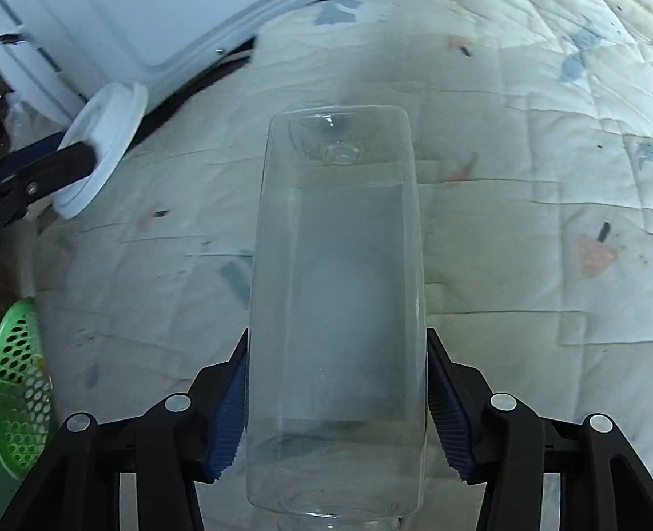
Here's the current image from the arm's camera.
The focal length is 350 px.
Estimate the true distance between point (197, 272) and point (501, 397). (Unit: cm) Approx. 19.8 centimeters
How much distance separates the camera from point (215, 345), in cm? Approx. 19.9 centimeters
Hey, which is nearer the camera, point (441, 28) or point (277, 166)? Point (277, 166)
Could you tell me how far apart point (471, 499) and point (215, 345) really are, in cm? Approx. 16.3 centimeters
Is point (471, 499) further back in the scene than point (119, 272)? No
